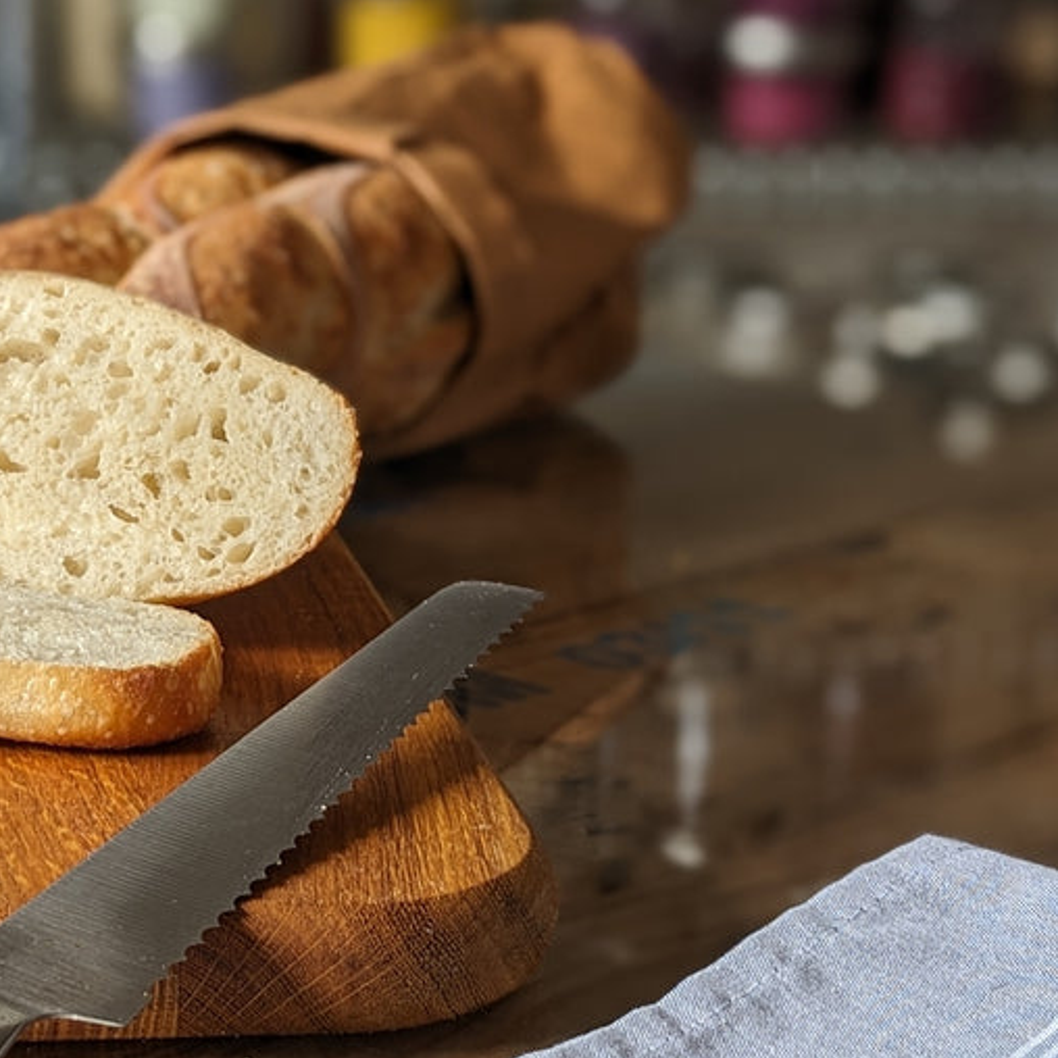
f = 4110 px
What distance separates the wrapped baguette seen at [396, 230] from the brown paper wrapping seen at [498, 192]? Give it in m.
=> Roughly 0.056 m
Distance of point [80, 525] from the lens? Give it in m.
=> Roughly 1.015 m
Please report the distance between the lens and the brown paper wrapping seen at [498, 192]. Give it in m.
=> Roughly 1.183 m
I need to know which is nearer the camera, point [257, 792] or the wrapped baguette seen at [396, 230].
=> Point [257, 792]
